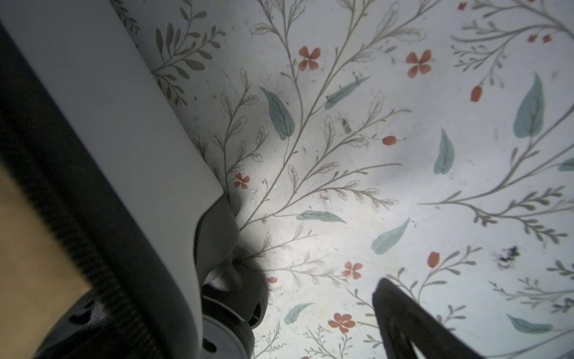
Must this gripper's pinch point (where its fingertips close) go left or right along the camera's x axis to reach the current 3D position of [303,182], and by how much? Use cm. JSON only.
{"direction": "right", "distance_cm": 2.0}

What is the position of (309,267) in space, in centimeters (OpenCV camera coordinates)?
(2.5, 6.7, 15.5)

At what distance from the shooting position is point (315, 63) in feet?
0.404

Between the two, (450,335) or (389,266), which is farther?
(389,266)

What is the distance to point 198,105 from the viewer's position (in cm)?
14.0

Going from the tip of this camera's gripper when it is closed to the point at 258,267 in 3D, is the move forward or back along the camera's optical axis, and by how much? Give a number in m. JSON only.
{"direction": "forward", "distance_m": 0.068}

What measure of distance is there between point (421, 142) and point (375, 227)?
0.059 meters

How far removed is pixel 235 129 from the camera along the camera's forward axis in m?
0.140

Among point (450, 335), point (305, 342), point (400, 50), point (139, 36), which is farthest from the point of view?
point (305, 342)

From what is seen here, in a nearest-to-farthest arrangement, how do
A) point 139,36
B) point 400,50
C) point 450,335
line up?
point 450,335, point 400,50, point 139,36

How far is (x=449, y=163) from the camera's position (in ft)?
0.406

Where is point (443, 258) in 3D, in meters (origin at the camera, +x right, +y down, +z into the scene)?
(0.115, 0.053, 0.137)

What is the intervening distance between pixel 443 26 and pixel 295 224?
14.1cm

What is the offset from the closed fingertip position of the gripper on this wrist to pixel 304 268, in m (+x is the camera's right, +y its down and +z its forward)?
(0.022, 0.017, 0.062)

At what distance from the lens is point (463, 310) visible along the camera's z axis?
14.3 centimetres

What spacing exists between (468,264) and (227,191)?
174 mm

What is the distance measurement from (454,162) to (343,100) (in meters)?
0.077

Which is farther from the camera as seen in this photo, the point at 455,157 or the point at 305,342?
the point at 305,342

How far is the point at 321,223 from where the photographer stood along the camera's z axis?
146 millimetres

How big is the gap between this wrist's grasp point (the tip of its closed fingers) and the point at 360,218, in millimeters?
78

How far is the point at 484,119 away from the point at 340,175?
3.37 inches

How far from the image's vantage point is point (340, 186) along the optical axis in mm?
137

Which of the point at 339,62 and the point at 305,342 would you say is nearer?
the point at 339,62

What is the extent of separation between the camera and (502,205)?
0.408ft

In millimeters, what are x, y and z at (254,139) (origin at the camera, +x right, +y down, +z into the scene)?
(-15, -23, 139)

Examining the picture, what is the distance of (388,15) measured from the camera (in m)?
0.112

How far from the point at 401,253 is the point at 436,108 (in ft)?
0.300
